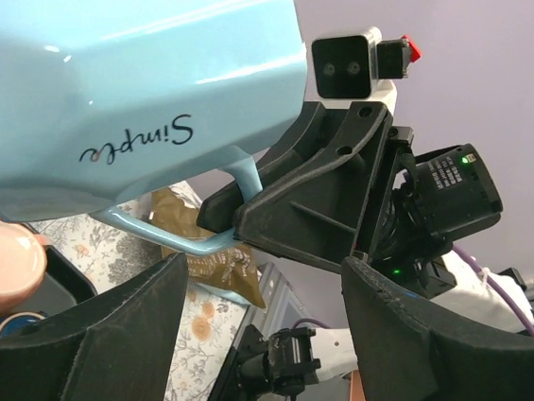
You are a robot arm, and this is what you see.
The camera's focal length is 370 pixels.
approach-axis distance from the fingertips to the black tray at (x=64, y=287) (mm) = 136
